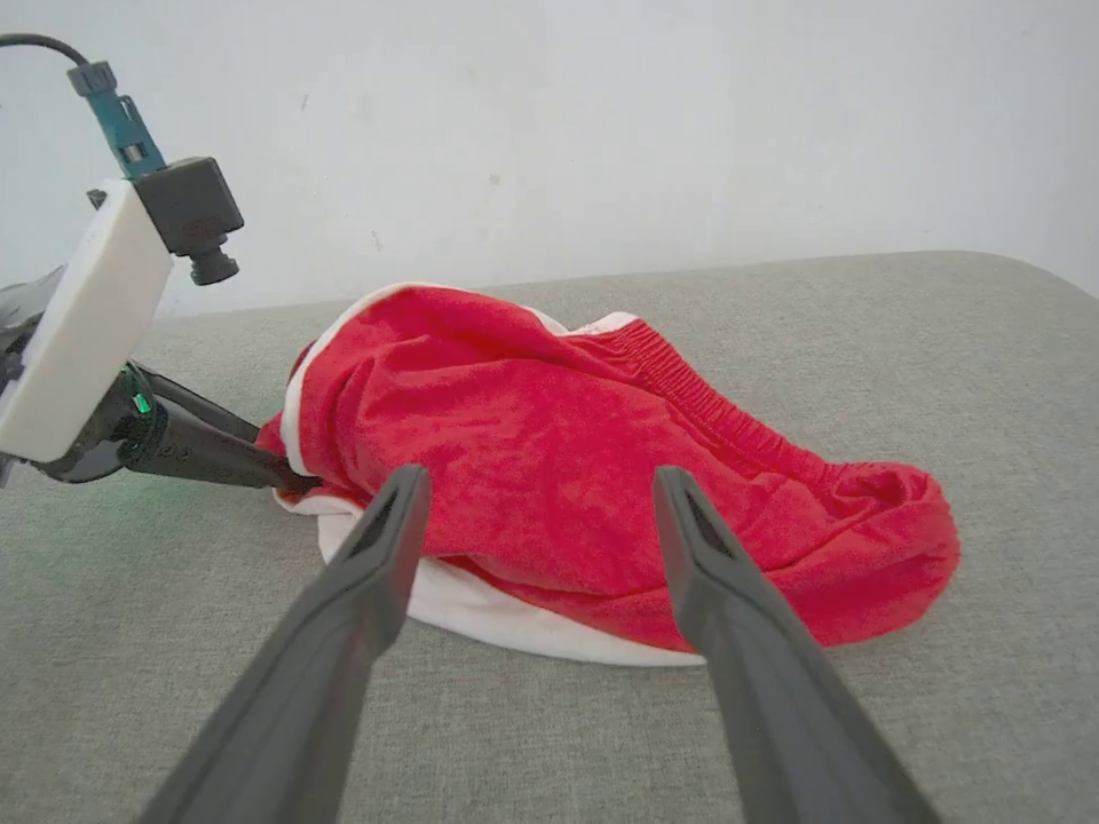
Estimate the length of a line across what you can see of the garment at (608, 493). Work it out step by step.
Real span: about 13.6 cm
Opposite edges: (585, 659), (634, 317)
Span in the image = sqrt((634 - 585)^2 + (659 - 317)^2) = 345 px
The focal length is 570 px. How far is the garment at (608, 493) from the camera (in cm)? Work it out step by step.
Depth = focal length * real span / span in the image = 570 * 13.6 / 345 = 22.5 cm
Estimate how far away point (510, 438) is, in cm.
19.9
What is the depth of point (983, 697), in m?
0.176
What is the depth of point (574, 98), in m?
0.487
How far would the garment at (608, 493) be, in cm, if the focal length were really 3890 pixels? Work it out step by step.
Depth = focal length * real span / span in the image = 3890 * 13.6 / 345 = 153.3 cm
